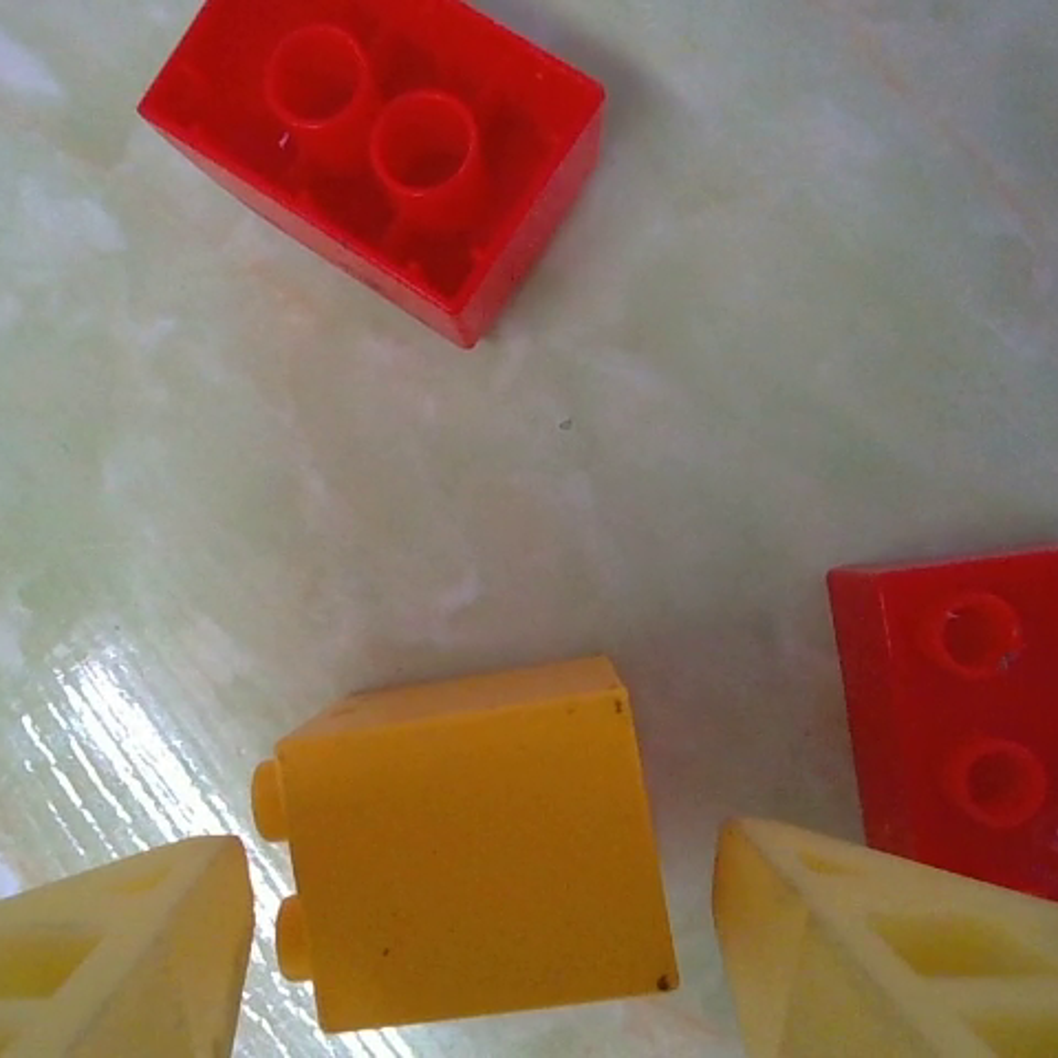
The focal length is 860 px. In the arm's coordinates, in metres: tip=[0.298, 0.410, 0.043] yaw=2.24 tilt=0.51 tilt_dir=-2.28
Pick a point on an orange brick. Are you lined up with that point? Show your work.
Orange brick: at (470, 838)
Going straight down, the gripper lands at: (480, 866)
Gap right in the picture ≈ 0.000 m
Gap up in the picture ≈ 0.004 m
Picture right, in the arm's axes = (cos(yaw), sin(yaw)) = (cos(2.24), sin(2.24)) = (-0.620, 0.784)
Picture up, in the arm's axes = (-sin(yaw), cos(yaw)) = (-0.784, -0.620)
Move = gap right × picture right + gap up × picture up = 0.000 × (-0.620, 0.784) + 0.004 × (-0.784, -0.620) = (-0.003, -0.002) m
Goal = tip + move = (0.298, 0.410) + (-0.003, -0.002) = (0.295, 0.408) m
Length of the move = √((-0.003)² + (-0.002)²) = 0.004 m
Lined up (within 0.02 m)? 0.004 < 0.02, so yes
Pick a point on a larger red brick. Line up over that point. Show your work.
Larger red brick: at (1010, 717)
Going straight down, the gripper lands at: (480, 866)
Gap right in the picture ≈ 0.059 m
Gap up in the picture ≈ 0.015 m
Picture right, in the arm's axes = (cos(yaw), sin(yaw)) = (cos(2.24), sin(2.24)) = (-0.620, 0.784)
Picture up, in the arm's axes = (-sin(yaw), cos(yaw)) = (-0.784, -0.620)
Move = gap right × picture right + gap up × picture up = 0.059 × (-0.620, 0.784) + 0.015 × (-0.784, -0.620) = (-0.048, 0.037) m
Goal = tip + move = (0.298, 0.410) + (-0.048, 0.037) = (0.250, 0.447) m
Length of the move = √((-0.048)² + 0.037²) = 0.061 m
Lined up before moving (within 0.02 m)? 0.061 ≥ 0.02, so no
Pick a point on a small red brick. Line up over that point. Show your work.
Small red brick: at (382, 155)
Going straight down, the gripper lands at: (480, 866)
Gap right in the picture ≈ -0.009 m
Gap up in the picture ≈ 0.082 m
Picture right, in the arm's axes = (cos(yaw), sin(yaw)) = (cos(2.24), sin(2.24)) = (-0.620, 0.784)
Picture up, in the arm's axes = (-sin(yaw), cos(yaw)) = (-0.784, -0.620)
Move = gap right × picture right + gap up × picture up = -0.009 × (-0.620, 0.784) + 0.082 × (-0.784, -0.620) = (-0.059, -0.058) m
Goal = tip + move = (0.298, 0.410) + (-0.059, -0.058) = (0.239, 0.352) m
Length of the move = √((-0.059)² + (-0.058)²) = 0.083 m
Lined up before moving (within 0.02 m)? 0.083 ≥ 0.02, so no
